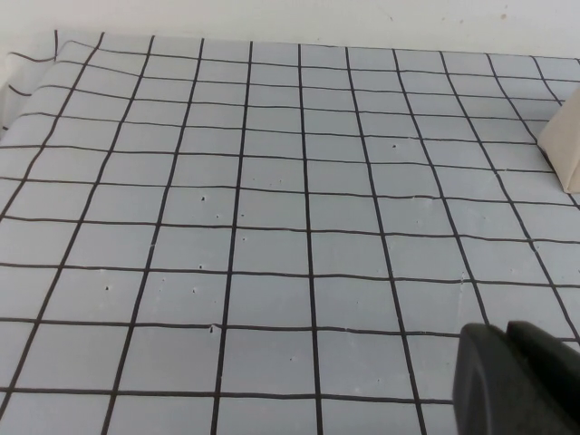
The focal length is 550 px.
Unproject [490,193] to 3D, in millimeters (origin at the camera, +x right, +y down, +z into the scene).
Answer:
(151, -23, 408)

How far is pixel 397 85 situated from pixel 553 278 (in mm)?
261

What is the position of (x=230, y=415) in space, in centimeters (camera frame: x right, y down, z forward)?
(-2.6, 9.0, 25.9)

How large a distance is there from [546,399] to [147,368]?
0.23 meters

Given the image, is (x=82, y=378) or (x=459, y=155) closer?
(x=82, y=378)

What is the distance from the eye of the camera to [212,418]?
25.8 cm

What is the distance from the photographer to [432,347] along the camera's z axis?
0.30 meters

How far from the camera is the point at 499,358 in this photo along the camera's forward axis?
94 mm

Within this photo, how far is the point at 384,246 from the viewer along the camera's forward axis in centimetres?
35.6

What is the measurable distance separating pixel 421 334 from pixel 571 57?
0.46 m

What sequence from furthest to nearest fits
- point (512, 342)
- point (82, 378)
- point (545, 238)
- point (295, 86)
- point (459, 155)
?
point (295, 86)
point (459, 155)
point (545, 238)
point (82, 378)
point (512, 342)

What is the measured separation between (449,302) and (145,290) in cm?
17.6

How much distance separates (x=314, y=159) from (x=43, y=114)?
224mm

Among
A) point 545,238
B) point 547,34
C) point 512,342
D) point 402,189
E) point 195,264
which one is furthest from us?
point 547,34

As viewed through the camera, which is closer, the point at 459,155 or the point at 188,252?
the point at 188,252

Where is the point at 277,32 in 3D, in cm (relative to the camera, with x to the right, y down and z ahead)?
(-0.9, -20.2, 57.7)

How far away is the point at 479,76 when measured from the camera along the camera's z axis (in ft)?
1.84

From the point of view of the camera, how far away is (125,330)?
0.959ft

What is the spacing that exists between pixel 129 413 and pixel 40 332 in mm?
71

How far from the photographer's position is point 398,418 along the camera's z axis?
0.26 metres

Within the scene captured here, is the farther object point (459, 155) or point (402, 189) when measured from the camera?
point (459, 155)

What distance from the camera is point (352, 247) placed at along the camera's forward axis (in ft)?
1.16

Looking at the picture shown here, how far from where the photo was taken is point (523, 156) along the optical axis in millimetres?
450
